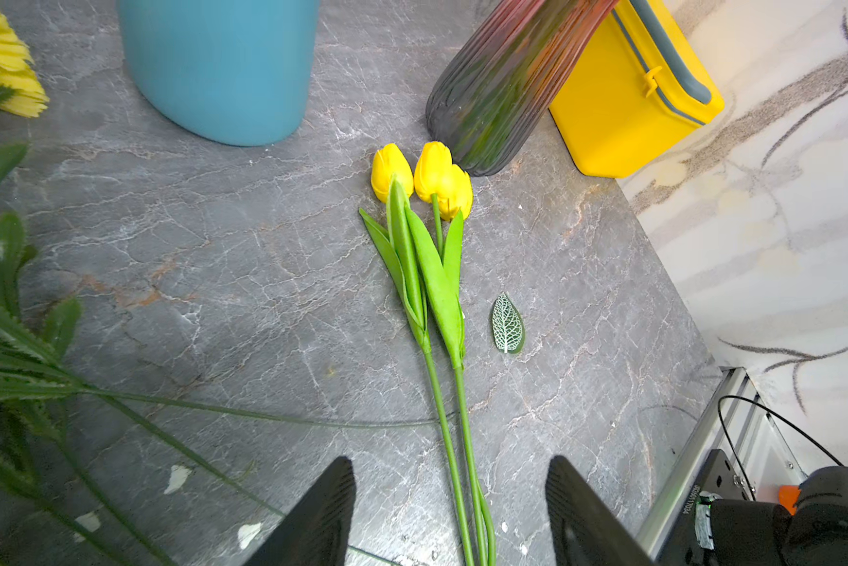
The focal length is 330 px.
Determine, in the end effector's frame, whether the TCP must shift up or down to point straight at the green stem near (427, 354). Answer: Down.
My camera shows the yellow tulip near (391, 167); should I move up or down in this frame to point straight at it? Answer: Up.
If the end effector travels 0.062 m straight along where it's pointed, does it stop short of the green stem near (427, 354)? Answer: Yes.
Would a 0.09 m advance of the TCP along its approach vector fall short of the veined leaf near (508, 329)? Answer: Yes.
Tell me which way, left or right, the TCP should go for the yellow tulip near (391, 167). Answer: Left.
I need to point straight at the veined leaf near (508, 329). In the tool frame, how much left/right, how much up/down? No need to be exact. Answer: Right: 0.06 m, down: 0.07 m.
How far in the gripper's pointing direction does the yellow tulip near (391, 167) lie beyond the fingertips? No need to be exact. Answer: 0.20 m.
